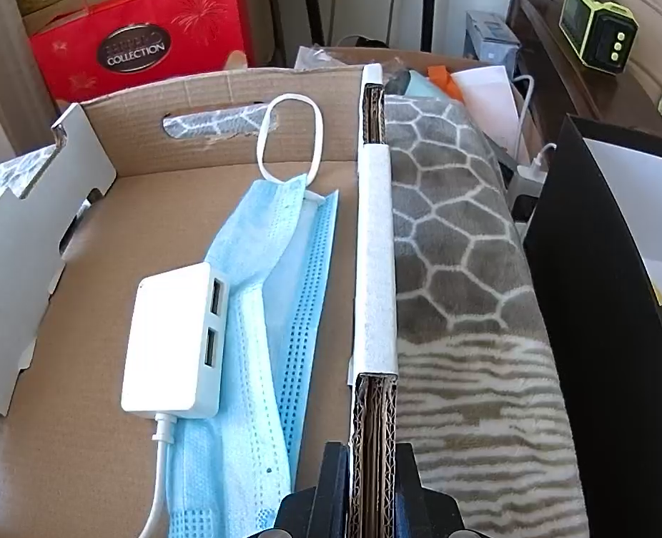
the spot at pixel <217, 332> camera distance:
15 centimetres
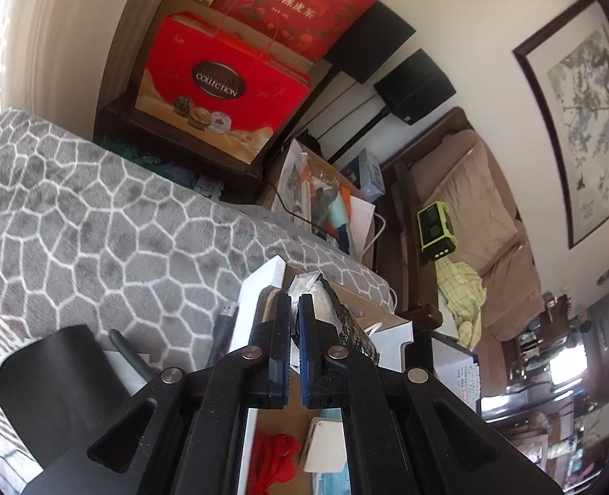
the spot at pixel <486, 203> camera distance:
83 centimetres
